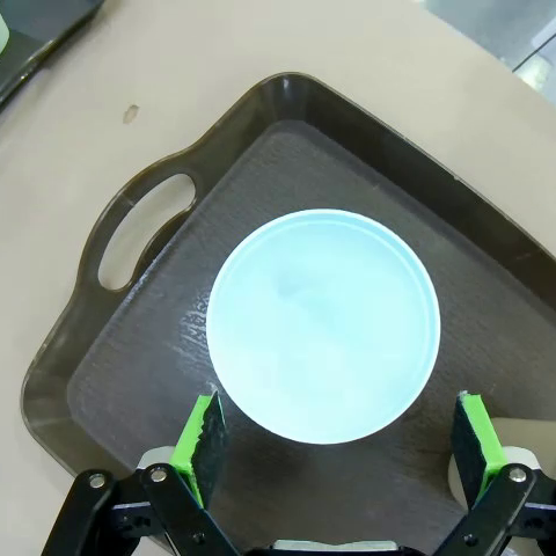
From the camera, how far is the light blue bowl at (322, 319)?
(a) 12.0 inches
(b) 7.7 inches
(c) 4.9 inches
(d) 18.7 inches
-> b
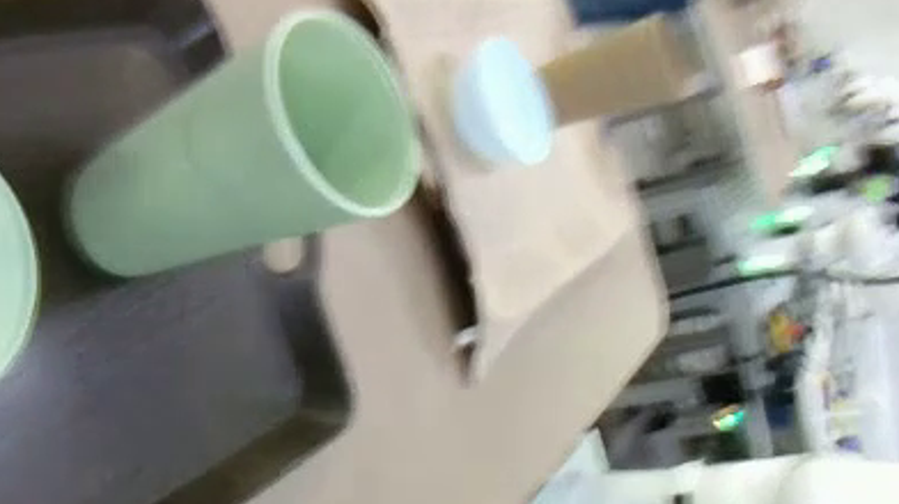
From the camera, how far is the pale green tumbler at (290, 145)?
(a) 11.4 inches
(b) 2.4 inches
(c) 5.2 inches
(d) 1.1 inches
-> a
